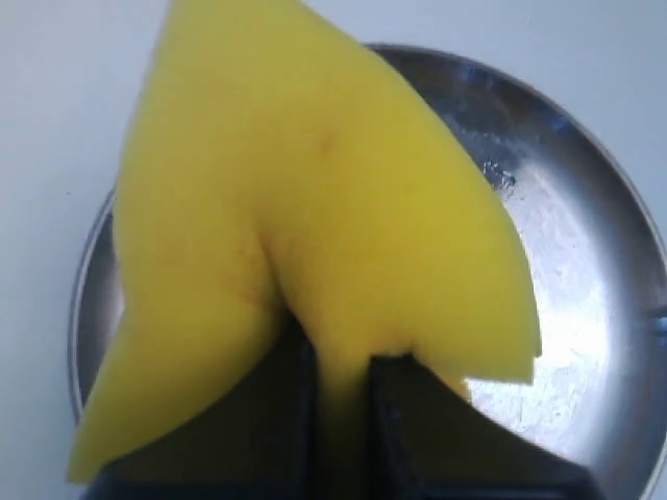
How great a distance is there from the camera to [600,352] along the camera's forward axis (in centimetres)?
22.9

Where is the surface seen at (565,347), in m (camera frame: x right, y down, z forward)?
(0.104, 0.052, 0.230)

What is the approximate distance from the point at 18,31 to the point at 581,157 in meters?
0.306

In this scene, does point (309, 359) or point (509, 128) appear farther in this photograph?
point (509, 128)

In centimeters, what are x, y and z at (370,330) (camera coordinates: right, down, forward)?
(0.8, 2.0, 10.3)

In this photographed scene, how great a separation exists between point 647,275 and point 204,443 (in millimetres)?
229

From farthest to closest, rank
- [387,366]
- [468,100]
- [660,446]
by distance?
[468,100], [660,446], [387,366]

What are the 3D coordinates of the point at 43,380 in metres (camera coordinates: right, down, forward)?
(-0.130, 0.068, 0.234)

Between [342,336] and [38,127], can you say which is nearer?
[342,336]

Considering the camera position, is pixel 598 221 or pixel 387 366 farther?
pixel 598 221

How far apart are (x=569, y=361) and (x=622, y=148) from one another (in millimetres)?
112

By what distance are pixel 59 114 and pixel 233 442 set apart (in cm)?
26.1

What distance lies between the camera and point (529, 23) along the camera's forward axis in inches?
11.15

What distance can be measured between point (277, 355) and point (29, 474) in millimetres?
189

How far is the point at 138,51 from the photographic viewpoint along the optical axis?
0.931 feet

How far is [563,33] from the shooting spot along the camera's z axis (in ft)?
0.921

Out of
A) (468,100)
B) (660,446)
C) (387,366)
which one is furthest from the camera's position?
(468,100)

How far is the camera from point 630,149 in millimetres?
260

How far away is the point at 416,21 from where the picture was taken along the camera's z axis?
0.285 metres

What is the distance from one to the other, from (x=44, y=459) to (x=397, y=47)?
253mm

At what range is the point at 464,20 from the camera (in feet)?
0.934

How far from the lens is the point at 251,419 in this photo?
0.237 ft

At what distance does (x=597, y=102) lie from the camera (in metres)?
0.268
